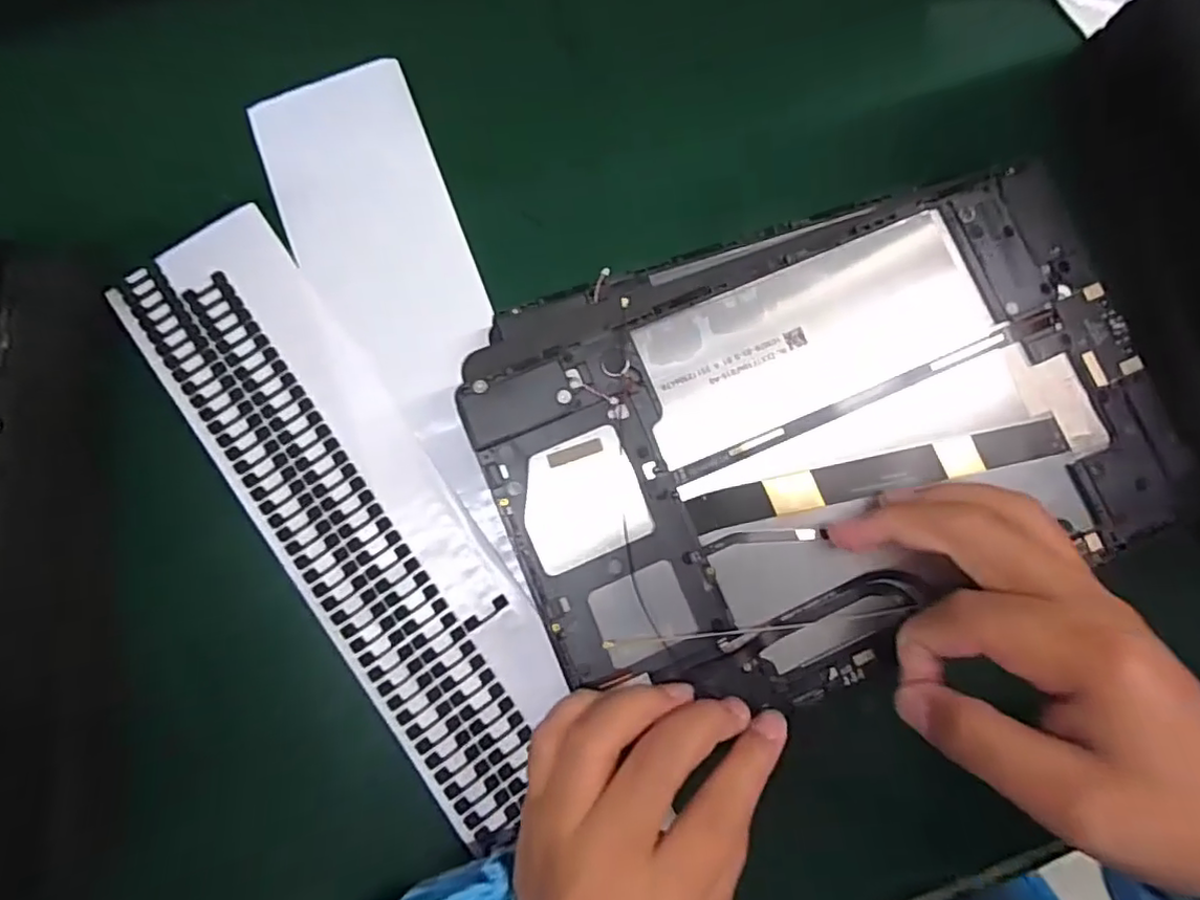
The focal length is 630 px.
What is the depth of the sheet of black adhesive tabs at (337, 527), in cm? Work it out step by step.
Edges: (138, 268), (512, 833)
Real size ~ 28.8 cm
Apparent size = sqrt((512 - 138)**2 + (833 - 268)**2) = 678 px
Depth = focal length * real size / apparent size = 630 * 28.8 / 678 = 26.8 cm
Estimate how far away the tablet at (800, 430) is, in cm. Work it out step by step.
Edges: (519, 564), (1122, 320)
Real size ~ 23.9 cm
Apparent size = sqrt((1122 - 519)**2 + (564 - 320)**2) = 650 px
Depth = focal length * real size / apparent size = 630 * 23.9 / 650 = 23.2 cm
